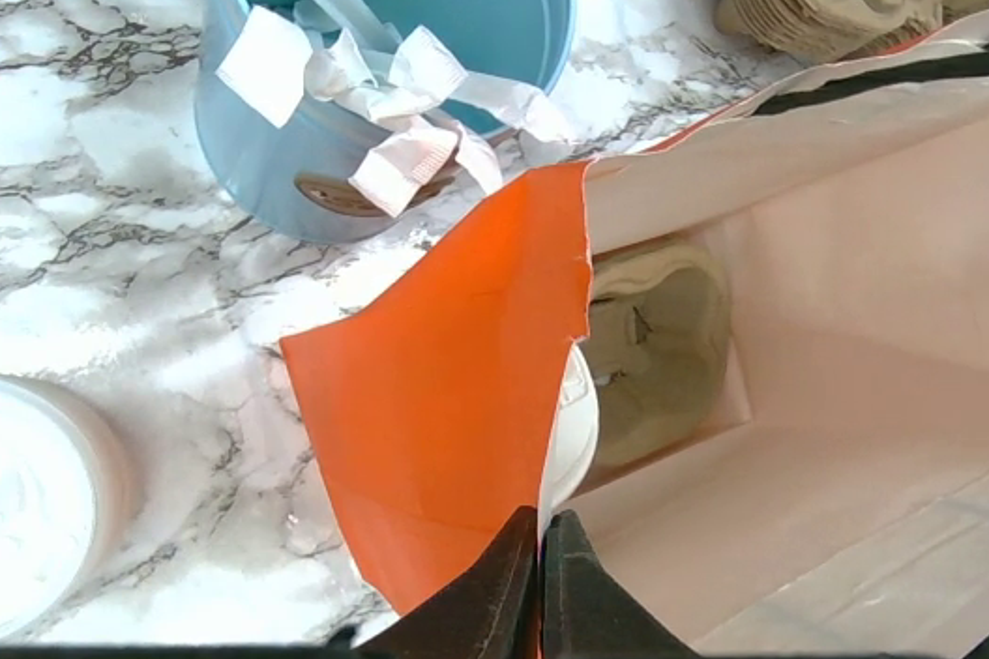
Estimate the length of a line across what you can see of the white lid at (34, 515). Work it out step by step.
True size ≈ 7.9 cm
Opposite edges: (34, 392), (34, 618)
Size in the image = 618 - 392 = 226 px
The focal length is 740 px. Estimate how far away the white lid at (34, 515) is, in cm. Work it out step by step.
Distance from the camera = focal length · true size / size in the image = 740 · 7.9 / 226 = 25.9 cm
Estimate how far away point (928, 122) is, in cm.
22.6
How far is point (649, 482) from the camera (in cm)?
35.0
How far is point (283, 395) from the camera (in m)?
0.340
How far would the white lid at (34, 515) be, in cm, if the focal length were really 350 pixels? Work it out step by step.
Distance from the camera = focal length · true size / size in the image = 350 · 7.9 / 226 = 12.2 cm
